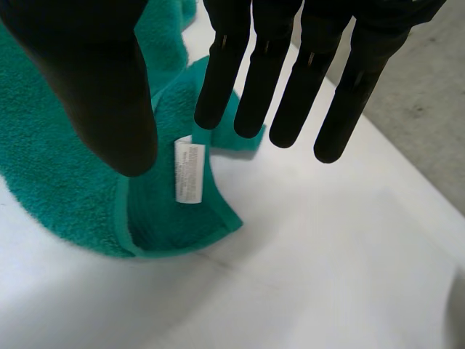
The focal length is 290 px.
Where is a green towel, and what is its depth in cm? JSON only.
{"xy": [115, 214], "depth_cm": 16.2}
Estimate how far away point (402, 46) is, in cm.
51.6
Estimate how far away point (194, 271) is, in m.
0.203
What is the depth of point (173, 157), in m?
0.224
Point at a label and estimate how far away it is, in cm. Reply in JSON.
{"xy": [189, 155], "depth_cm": 21.6}
